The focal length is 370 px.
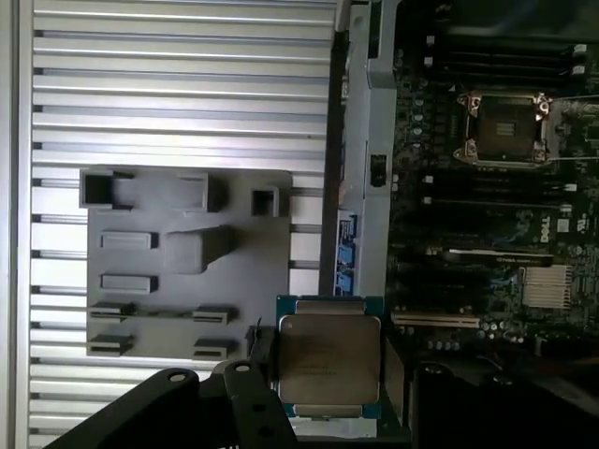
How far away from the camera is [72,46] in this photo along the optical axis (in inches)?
15.53

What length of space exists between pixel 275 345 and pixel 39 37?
44.3 cm

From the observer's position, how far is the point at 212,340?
15.72 inches

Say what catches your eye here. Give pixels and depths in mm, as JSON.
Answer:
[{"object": "cpu", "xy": [330, 362], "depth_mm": 155}, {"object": "grey fixture tray", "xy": [186, 262], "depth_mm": 258}]

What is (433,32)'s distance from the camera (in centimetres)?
36.3

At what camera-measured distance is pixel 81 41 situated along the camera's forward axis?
0.394m

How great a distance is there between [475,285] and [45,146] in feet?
1.590

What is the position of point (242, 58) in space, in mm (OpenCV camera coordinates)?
(-61, -182, 393)

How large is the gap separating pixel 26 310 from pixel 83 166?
0.569 feet

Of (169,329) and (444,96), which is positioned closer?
(444,96)

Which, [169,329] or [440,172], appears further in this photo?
[169,329]

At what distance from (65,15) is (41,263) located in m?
0.270

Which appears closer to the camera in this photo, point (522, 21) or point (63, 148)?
point (522, 21)

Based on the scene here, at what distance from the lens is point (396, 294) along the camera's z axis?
382mm

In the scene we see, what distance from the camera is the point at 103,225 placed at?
0.394m

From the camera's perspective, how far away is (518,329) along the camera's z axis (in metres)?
0.384

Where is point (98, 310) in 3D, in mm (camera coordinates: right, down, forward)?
(-207, 83, 377)

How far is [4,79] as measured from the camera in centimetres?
39.3
